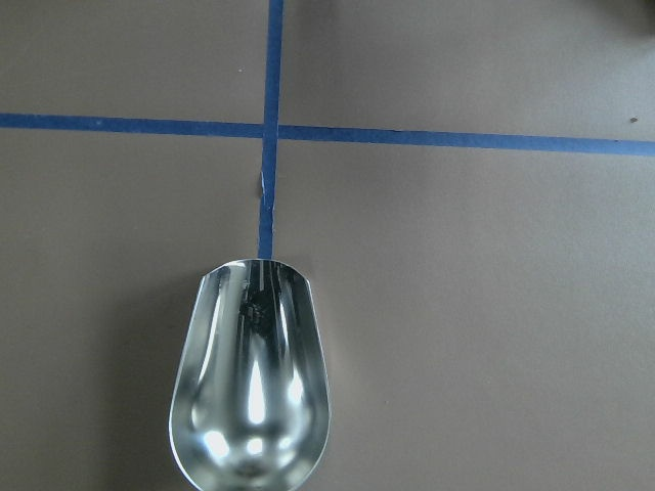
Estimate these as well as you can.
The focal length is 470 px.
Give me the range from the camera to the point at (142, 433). 0.325 meters
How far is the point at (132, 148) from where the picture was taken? 0.328 meters
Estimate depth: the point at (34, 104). 0.326 meters
